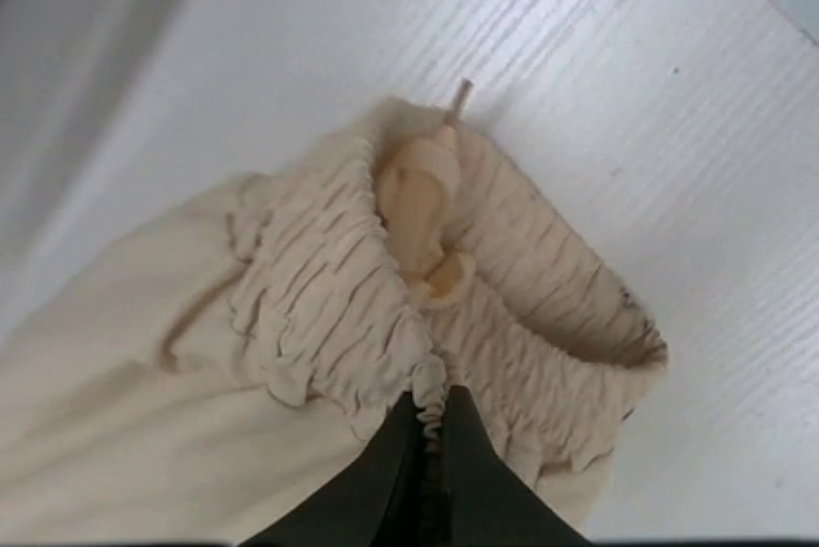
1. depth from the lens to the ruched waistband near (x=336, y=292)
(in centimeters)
18.1
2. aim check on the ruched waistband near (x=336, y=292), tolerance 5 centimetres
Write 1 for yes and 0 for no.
1
